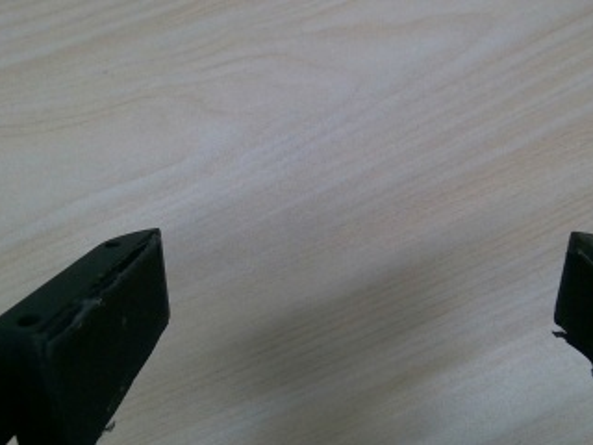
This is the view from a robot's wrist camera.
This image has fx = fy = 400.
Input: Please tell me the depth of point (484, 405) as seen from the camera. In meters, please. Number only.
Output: 0.12
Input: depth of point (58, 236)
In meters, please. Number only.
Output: 0.14
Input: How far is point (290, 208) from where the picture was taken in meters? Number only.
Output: 0.14
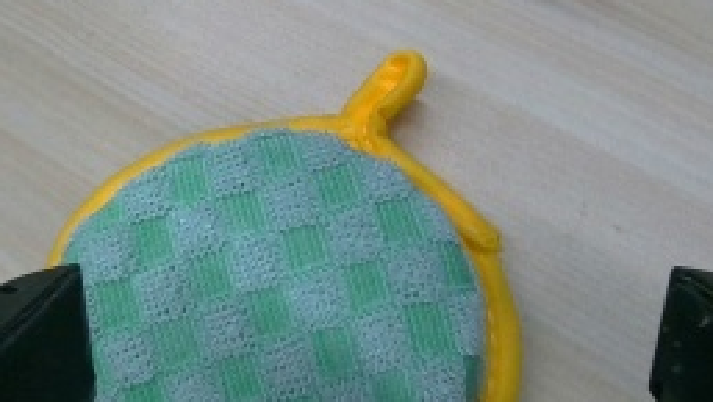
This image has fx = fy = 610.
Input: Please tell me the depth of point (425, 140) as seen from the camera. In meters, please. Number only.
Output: 0.17
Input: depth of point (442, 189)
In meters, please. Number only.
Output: 0.15
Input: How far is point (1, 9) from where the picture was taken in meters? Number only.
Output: 0.20
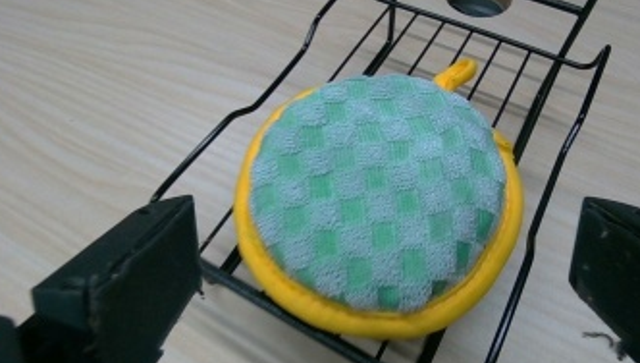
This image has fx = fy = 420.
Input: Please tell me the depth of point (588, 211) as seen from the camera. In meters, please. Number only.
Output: 0.08
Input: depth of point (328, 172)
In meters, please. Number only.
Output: 0.16
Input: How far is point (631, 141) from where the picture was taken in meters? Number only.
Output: 0.24
